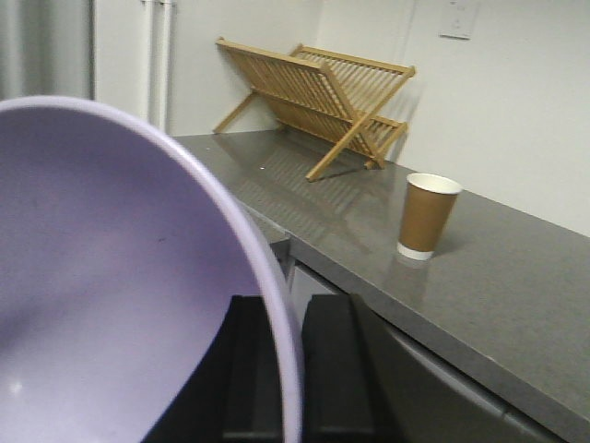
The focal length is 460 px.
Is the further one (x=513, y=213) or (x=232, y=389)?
(x=513, y=213)

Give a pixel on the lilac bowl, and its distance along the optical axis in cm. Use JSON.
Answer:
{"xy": [101, 277], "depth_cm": 15.8}

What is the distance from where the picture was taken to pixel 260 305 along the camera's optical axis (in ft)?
0.355

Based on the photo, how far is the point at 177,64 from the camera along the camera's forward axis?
121.0cm

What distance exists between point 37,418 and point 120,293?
0.154 ft

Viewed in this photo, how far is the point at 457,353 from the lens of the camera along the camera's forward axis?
1.998ft

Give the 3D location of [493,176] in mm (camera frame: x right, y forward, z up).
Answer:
(498, 1152, 76)

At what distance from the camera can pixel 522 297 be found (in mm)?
738

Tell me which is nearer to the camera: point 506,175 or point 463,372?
point 463,372

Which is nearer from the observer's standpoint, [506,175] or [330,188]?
[330,188]

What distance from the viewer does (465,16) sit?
113.5 centimetres

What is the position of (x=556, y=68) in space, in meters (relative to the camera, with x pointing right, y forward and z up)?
(0.575, 1.015, 0.305)

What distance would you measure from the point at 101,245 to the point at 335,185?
0.939 meters

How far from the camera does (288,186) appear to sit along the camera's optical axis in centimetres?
102.8

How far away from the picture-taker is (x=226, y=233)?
13.3cm

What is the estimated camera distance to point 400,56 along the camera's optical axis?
4.206 feet

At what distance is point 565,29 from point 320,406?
1157 mm

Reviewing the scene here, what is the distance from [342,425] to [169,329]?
0.096 meters
